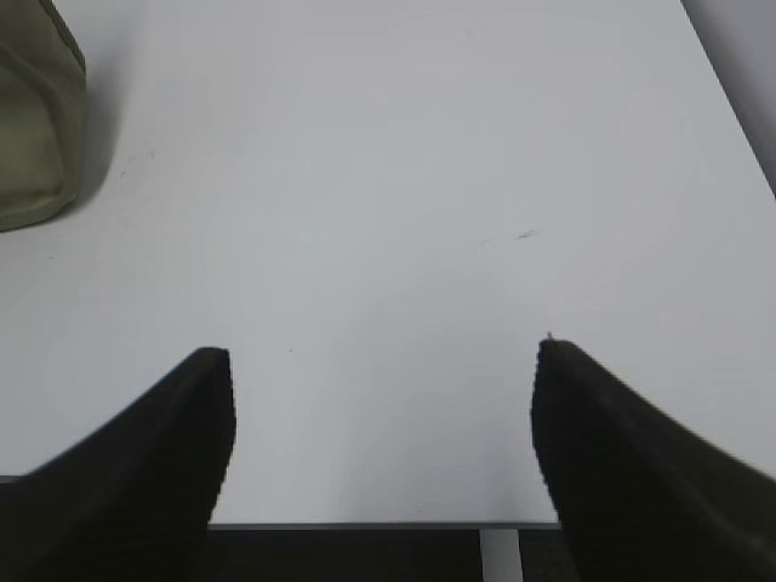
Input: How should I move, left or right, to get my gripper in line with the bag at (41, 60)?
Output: left
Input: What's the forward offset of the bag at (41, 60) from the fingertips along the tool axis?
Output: about 10.7 inches
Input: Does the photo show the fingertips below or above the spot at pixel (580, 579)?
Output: above
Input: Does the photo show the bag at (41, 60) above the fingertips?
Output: yes
